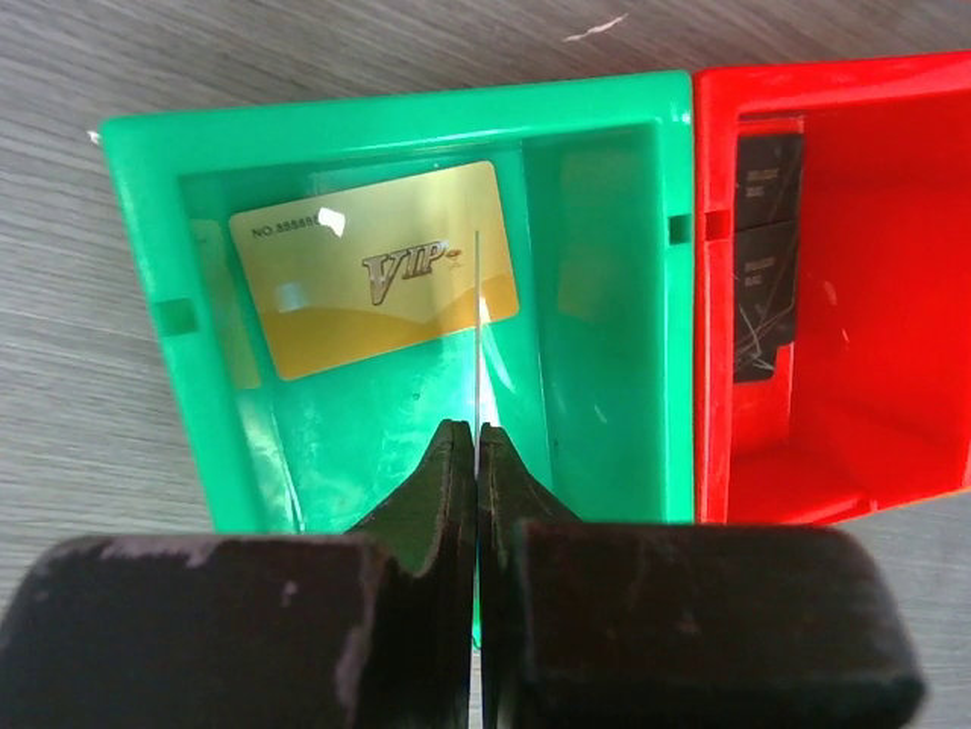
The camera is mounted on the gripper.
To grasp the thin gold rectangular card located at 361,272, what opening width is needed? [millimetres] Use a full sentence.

The span of the thin gold rectangular card located at 361,272 from edge to edge is 54 millimetres.

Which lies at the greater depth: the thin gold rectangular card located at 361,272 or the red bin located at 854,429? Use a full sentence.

Checking the thin gold rectangular card located at 361,272 against the red bin located at 854,429, the farther from the camera turns out to be the red bin.

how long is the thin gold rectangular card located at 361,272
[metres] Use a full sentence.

The longest visible dimension of the thin gold rectangular card located at 361,272 is 0.085 metres.

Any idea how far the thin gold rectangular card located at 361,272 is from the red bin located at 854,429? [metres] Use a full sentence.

The red bin located at 854,429 lies at a distance from the thin gold rectangular card located at 361,272 of about 0.205 metres.

